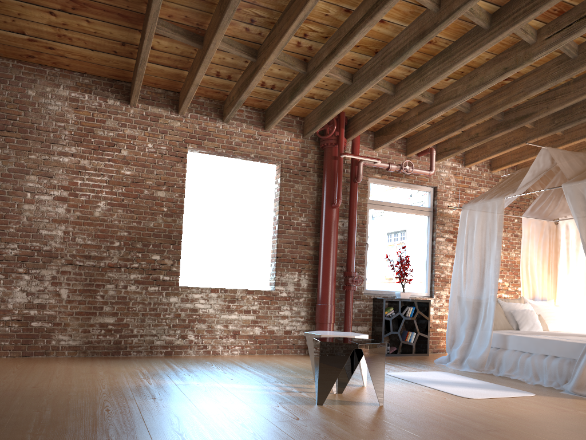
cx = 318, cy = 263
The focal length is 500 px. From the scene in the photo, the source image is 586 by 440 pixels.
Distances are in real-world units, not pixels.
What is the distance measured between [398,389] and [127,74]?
4.79 m

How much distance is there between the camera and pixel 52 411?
333 cm

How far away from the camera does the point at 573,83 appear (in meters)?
5.92

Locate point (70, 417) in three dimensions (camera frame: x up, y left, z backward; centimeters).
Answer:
(-97, 156, -319)

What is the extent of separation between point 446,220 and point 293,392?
488 centimetres

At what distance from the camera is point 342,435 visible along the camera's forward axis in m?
3.06

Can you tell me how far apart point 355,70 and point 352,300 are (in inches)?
121

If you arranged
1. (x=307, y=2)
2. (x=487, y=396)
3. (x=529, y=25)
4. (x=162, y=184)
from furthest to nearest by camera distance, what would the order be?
(x=162, y=184) > (x=529, y=25) > (x=487, y=396) > (x=307, y=2)

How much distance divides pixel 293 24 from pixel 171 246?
10.4 feet

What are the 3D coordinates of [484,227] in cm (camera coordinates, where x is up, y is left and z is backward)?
(45, -208, -631)

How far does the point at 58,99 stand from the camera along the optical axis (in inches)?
234

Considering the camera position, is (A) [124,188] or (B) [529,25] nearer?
(B) [529,25]

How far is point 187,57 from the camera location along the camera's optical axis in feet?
18.5

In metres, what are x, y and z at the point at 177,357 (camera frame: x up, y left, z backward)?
(-1.16, 1.73, -6.23)

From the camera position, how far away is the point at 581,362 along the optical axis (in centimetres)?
487

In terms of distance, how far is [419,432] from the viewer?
3.20 meters

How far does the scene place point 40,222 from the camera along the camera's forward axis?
582 cm

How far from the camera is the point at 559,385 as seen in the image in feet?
16.6

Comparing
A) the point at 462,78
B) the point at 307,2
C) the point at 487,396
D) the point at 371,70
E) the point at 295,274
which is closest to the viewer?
the point at 307,2

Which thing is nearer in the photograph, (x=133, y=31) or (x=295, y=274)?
(x=133, y=31)

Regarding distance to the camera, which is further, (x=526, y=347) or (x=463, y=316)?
(x=463, y=316)

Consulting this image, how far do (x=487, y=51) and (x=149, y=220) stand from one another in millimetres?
4374

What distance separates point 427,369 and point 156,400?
3.47 metres
